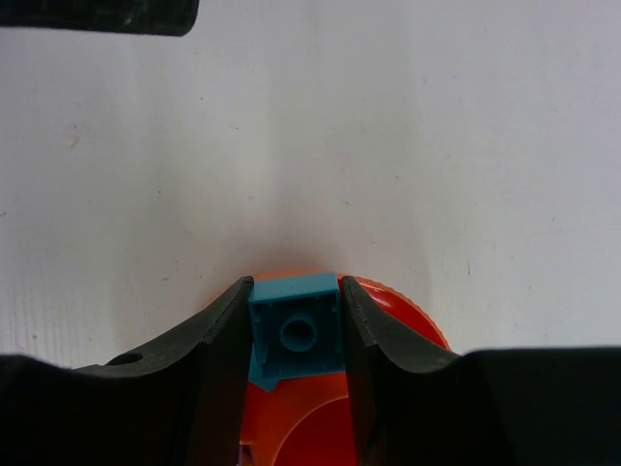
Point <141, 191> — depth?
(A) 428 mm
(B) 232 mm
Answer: B
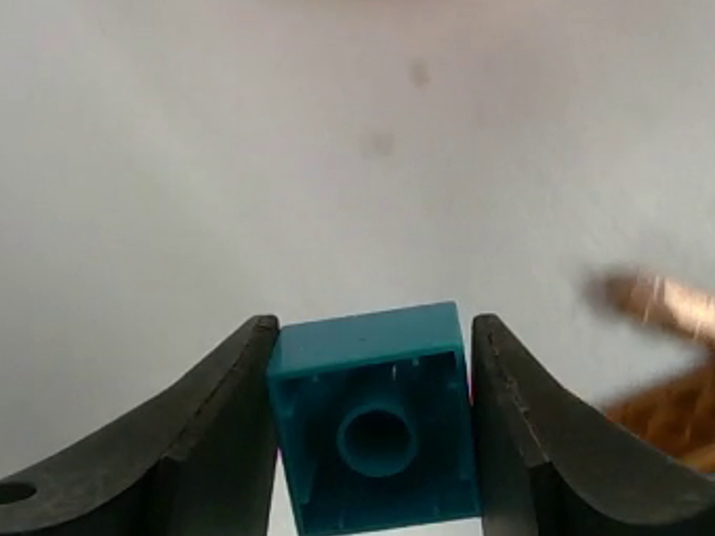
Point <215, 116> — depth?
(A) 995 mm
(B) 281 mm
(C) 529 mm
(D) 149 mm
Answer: B
